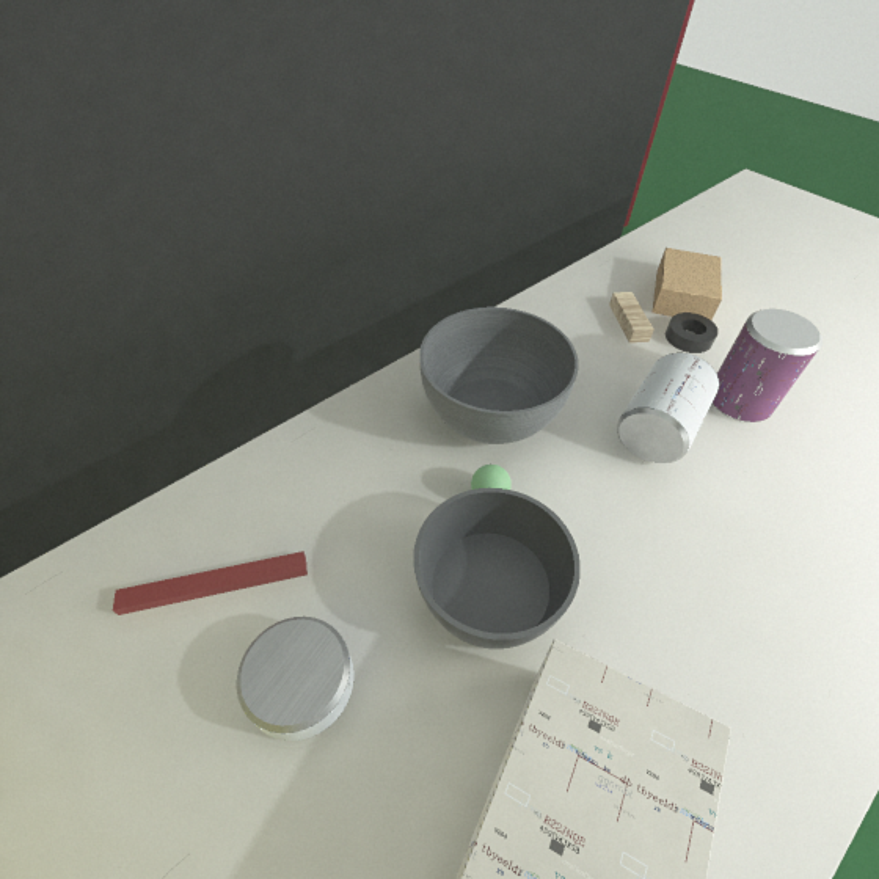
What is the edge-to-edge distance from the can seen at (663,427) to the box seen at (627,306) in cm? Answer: 8.7
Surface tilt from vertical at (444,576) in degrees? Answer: 90
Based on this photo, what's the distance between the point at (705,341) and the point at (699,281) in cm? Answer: 10.2
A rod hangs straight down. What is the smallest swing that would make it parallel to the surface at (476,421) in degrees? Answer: 5
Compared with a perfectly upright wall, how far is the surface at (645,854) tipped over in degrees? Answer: 90
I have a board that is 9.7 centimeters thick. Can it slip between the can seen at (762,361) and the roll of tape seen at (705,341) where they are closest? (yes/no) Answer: no
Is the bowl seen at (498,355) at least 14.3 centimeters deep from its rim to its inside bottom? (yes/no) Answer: no
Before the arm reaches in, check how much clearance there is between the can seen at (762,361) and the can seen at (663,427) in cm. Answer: 1.8
